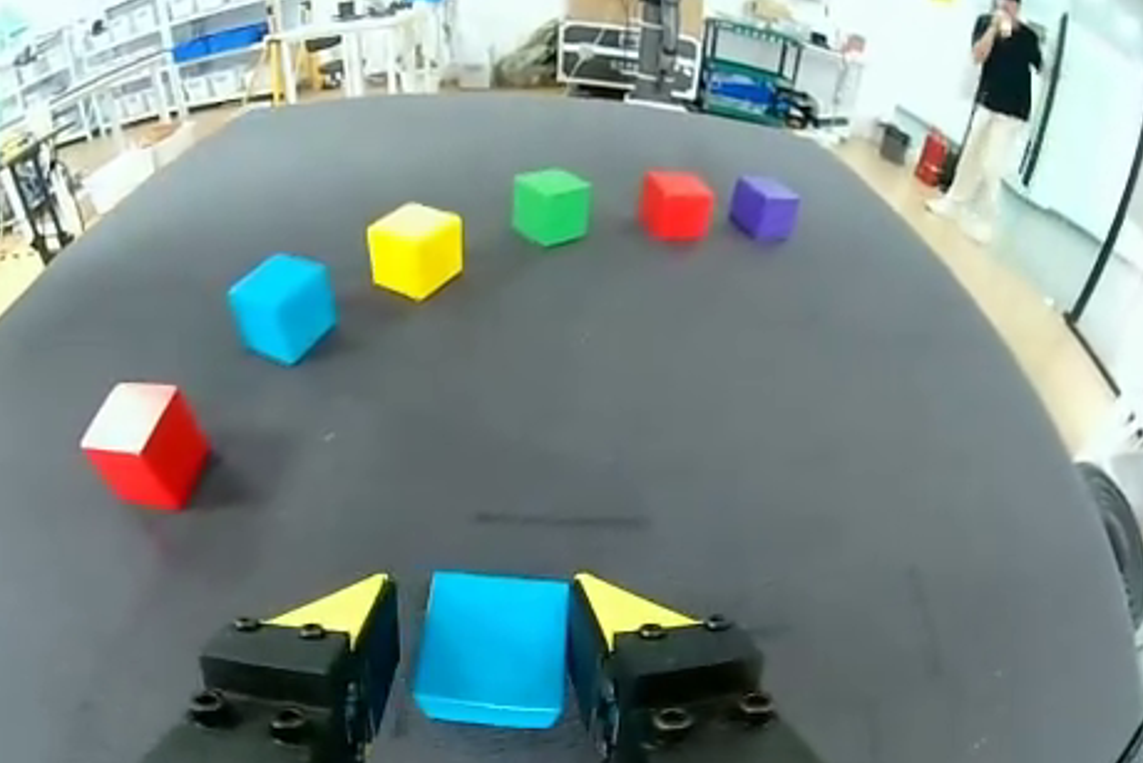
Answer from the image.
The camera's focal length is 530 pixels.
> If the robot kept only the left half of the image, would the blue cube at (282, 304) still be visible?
Yes.
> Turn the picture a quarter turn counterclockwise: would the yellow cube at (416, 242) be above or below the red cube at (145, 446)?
Above.
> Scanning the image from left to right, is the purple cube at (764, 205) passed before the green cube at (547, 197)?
No.
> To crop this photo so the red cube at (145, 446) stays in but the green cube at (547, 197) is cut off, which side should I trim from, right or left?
Right.
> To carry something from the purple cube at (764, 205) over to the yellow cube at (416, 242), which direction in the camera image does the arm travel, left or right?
Left.
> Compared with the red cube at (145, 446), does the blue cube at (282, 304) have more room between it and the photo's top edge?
No.
